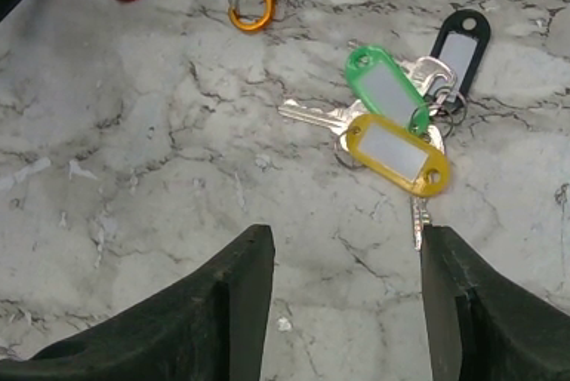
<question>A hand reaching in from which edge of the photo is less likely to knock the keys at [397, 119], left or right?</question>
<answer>Left</answer>
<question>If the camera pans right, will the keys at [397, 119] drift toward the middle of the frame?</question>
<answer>Yes</answer>
